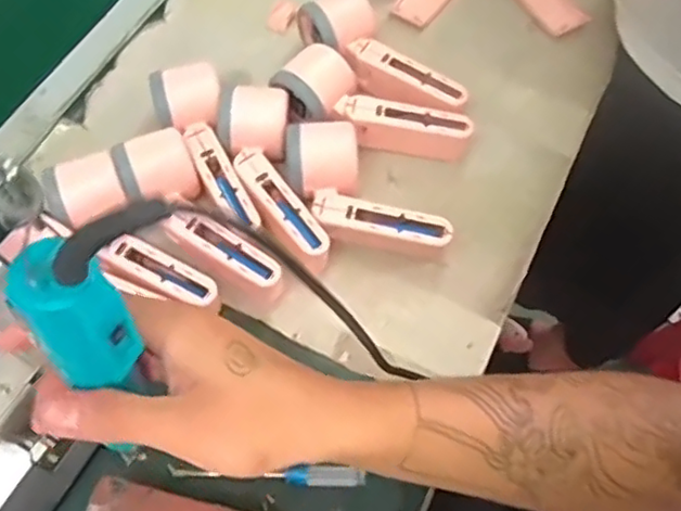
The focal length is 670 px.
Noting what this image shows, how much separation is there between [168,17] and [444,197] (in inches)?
12.32

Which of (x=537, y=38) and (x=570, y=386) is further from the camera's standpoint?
(x=537, y=38)

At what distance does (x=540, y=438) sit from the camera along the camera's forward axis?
369 mm

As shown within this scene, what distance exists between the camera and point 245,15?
0.632 meters

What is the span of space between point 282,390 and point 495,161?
322mm

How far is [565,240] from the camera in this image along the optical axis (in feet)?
2.794

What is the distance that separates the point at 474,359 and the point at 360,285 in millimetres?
99

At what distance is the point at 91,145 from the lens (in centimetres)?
57.1

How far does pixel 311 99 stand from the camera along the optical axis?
1.750 feet

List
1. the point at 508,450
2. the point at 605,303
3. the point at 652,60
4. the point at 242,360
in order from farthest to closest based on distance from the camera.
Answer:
the point at 605,303 > the point at 652,60 > the point at 508,450 > the point at 242,360

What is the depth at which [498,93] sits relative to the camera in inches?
24.19

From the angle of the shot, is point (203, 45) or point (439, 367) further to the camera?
point (203, 45)

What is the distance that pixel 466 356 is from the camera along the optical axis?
49.7 centimetres

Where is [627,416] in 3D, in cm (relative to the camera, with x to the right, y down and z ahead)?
(16.1, 8.9, 38.8)

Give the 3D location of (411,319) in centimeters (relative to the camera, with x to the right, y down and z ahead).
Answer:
(5.3, 4.7, 50.9)

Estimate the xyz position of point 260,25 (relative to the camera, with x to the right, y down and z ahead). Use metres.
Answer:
(-0.076, -0.220, 0.629)

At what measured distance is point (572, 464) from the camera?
37.6 cm

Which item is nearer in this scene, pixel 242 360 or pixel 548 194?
pixel 242 360

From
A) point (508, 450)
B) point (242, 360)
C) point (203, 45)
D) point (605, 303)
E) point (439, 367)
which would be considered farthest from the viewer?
point (605, 303)

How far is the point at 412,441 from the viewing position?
35.0cm

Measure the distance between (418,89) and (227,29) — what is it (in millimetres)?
199

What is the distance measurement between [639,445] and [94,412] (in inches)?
11.25

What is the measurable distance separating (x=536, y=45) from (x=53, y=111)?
440mm
